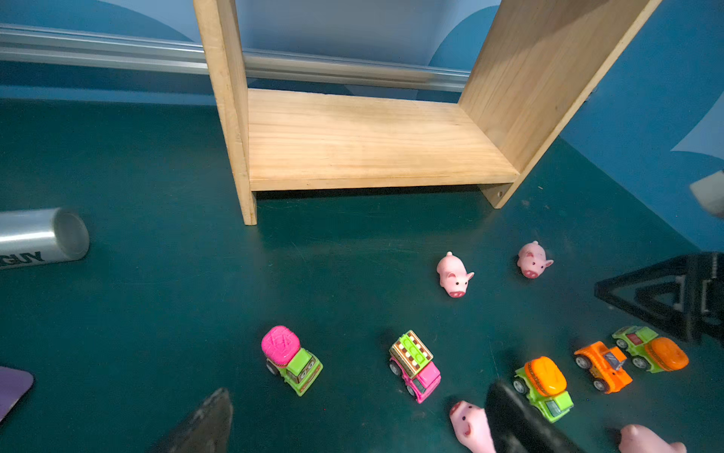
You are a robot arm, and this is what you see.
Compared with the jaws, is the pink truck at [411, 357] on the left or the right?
Right

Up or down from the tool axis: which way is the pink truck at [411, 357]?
Down

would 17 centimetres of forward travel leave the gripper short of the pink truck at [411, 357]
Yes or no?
No

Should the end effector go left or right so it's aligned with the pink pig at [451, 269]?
Right

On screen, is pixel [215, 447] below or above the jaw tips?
Below

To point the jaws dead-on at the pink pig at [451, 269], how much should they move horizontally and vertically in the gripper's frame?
Right 11.6 centimetres, then down 6.4 centimetres

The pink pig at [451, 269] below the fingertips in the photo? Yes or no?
No

